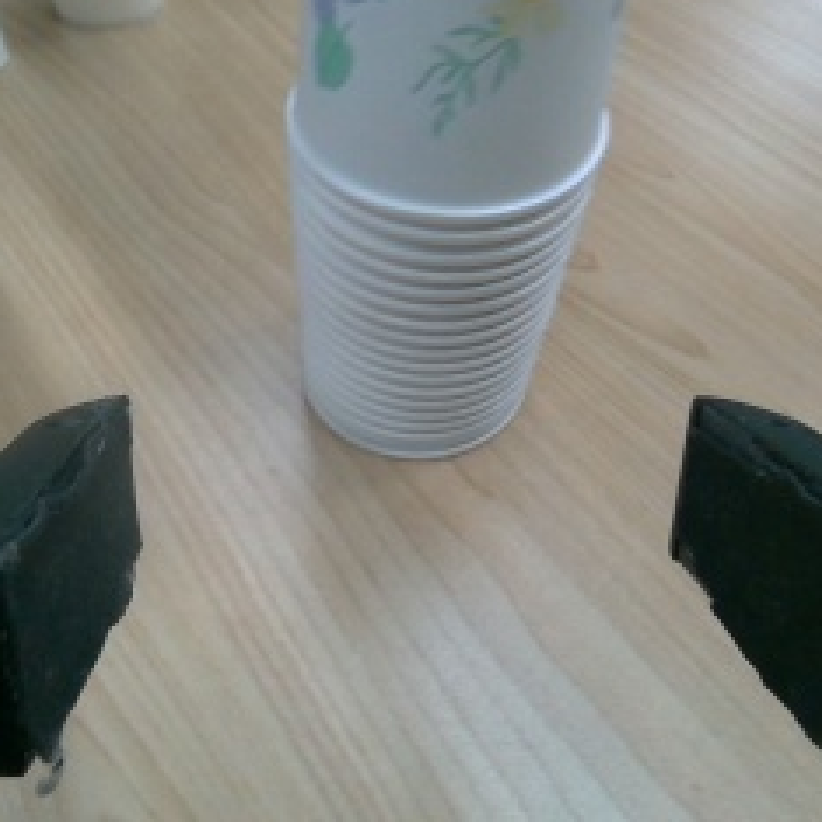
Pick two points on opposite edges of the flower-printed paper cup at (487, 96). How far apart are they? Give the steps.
Actual span ≈ 6.0 cm
Opposite edges: (299, 96), (603, 96)
Span in the image = 603 - 299 = 304 px
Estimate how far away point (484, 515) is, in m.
0.219
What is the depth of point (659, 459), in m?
0.229
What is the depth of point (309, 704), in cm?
18.9
